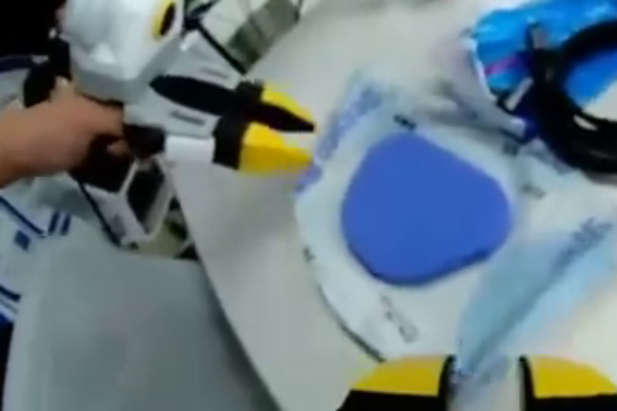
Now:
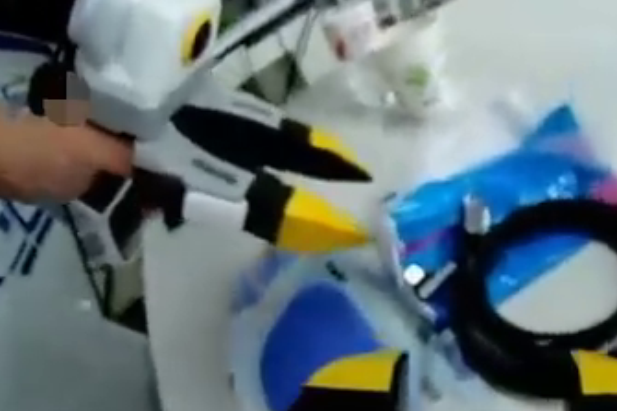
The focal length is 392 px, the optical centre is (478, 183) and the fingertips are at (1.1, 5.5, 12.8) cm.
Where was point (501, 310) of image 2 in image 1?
[587, 108]
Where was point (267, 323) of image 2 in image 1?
[340, 187]
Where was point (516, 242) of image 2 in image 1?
[583, 58]
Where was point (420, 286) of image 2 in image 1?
[505, 99]
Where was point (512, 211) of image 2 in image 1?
[575, 31]
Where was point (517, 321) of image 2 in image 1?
[604, 114]
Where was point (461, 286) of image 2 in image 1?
[540, 99]
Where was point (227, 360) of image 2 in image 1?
[299, 236]
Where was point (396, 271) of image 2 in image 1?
[478, 93]
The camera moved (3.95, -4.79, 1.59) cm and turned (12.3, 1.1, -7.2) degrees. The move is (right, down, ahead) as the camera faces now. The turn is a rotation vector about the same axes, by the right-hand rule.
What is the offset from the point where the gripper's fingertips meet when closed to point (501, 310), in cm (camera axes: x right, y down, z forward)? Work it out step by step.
In image 1: (587, 108)
Lens distortion: small
With the camera's turn undone = (587, 108) rotated by (-12.3, -1.1, 7.2) degrees = (581, 206)
Parallax in y = 206 - 310 = -104 px
Pixels from centre = 206 - 183 = 23 px
Depth = (focal length × move down - pixels from centre × move ahead) / parallax = (392 × (-4.79) - 23 × 1.59) / (-104) = (-1877.68 - 36.57) / (-104) = -1914.25 / (-104) = 18.4 cm
Right of the camera ≈ 1.1 cm
Down from the camera ≈ 6.3 cm
From the fingertips = (right, down, depth) - fingertips = (1.1, 6.3, 18.4) - (1.1, 5.5, 12.8) = (0.0, 0.8, 5.6) cm
Between the fingers? no
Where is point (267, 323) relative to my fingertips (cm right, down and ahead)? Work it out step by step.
In image 1: (340, 187)
Lens distortion: too large to triangulate
Depth by eye ≈ 20.8 cm
Right of the camera ≈ -13.2 cm
Down from the camera ≈ 8.8 cm
From the fingertips = (right, down, depth) - fingertips = (-13.2, 8.8, 20.8) - (1.1, 5.5, 12.8) = (-14.3, 3.3, 8.0) cm
Between the fingers? no
